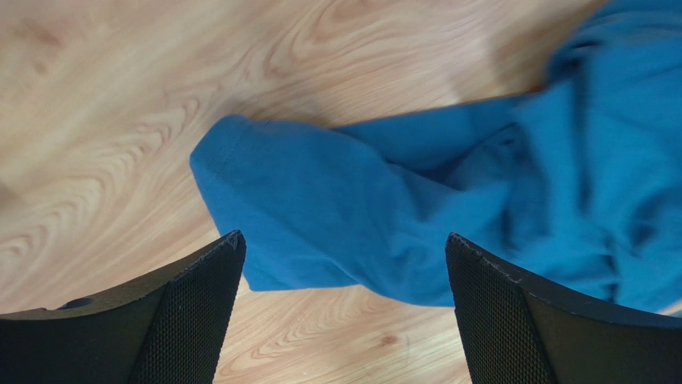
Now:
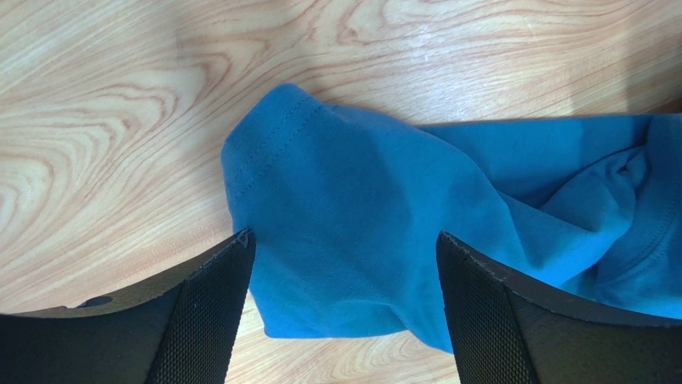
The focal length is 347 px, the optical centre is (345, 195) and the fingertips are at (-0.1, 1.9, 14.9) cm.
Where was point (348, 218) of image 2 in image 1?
[278, 196]
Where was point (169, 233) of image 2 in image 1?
[180, 220]
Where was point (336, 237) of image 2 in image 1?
[272, 209]
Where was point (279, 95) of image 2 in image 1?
[222, 123]
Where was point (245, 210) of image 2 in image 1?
[213, 201]
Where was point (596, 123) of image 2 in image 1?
[478, 107]
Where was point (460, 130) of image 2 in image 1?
[368, 126]
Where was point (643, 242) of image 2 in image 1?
[522, 197]
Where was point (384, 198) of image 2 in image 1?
[308, 181]
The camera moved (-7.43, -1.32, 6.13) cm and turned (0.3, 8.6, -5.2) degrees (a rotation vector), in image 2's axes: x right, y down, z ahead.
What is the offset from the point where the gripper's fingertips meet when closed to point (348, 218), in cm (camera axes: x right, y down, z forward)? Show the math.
Same point in image 1: (278, 196)
Lens distortion: small
With the camera's turn undone = (278, 196) rotated by (-0.3, -8.6, 5.2) degrees = (222, 189)
Parallax in x = 222 - 348 = -126 px
Pixels from centre = 222 - 345 = -123 px
Depth = (focal length * move right - pixels from centre * move ahead) / parallax = (347 * (-7.43) - (-123) * 6.13) / (-126) = (-2578.21 - (-753.99)) / (-126) = -1824.22 / (-126) = 14.5 cm
Right of the camera = (x - centre x) * depth / focal length = (348 - 345) * 14.5 / 347 = 0.1 cm
Down from the camera = (y - centre y) * depth / focal length = (218 - 195) * 14.5 / 347 = 1.0 cm
Offset = (right, down, depth) - fingertips = (0.1, 1.0, 14.5) - (-0.1, 1.9, 14.9) = (0.2, -0.9, -0.4) cm
Between the fingers? yes
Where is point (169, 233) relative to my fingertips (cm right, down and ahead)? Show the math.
Same point in image 1: (180, 220)
Lens distortion: small
With the camera's turn undone = (180, 220) rotated by (-0.3, -8.6, 5.2) degrees = (109, 205)
Parallax in x = 109 - 169 = -60 px
Pixels from centre = 109 - 345 = -236 px
Depth = (focal length * move right - pixels from centre * move ahead) / parallax = (347 * (-7.43) - (-236) * 6.13) / (-60) = (-2578.21 - (-1446.68)) / (-60) = -1131.53 / (-60) = 18.9 cm
Right of the camera ~ -9.8 cm
Down from the camera ~ 2.1 cm
Offset = (right, down, depth) - fingertips = (-9.8, 2.1, 18.9) - (-0.1, 1.9, 14.9) = (-9.7, 0.2, 4.0) cm
Between the fingers? no
